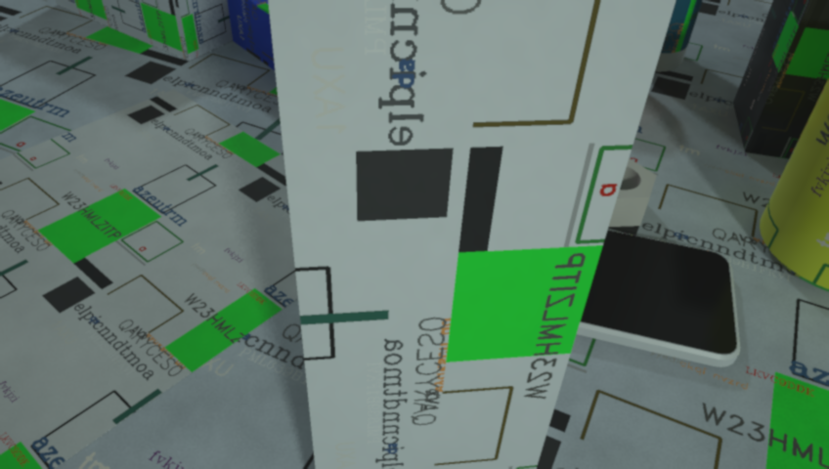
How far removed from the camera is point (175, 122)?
44.0 cm

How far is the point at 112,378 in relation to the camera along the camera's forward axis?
0.290 metres

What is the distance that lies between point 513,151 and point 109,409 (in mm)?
218

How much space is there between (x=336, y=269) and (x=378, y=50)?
54mm

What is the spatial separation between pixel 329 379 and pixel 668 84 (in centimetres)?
41.6

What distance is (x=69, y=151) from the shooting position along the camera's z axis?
41.1 centimetres

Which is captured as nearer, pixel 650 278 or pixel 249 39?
pixel 650 278

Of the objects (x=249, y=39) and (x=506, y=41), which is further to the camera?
(x=249, y=39)

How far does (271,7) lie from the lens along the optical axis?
0.114m

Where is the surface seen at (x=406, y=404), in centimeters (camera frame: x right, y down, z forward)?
(-0.2, 4.7, 19.2)

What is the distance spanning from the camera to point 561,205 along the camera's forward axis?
0.493ft

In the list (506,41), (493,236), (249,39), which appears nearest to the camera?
(506,41)

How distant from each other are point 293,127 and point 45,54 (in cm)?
46.2

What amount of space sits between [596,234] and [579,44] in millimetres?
49

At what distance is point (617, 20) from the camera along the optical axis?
4.83 inches

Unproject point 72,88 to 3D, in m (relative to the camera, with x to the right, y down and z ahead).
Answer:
(-0.233, -0.100, 0.468)

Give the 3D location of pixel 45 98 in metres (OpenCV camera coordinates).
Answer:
(-0.246, -0.091, 0.457)

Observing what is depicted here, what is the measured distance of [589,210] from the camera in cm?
15.2

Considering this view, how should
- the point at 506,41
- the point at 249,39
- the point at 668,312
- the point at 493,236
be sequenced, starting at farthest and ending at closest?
1. the point at 249,39
2. the point at 668,312
3. the point at 493,236
4. the point at 506,41

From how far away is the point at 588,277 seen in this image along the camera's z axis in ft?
0.546

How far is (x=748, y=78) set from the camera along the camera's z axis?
0.463m

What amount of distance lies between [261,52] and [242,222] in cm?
18.3

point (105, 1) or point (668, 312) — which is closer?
point (668, 312)
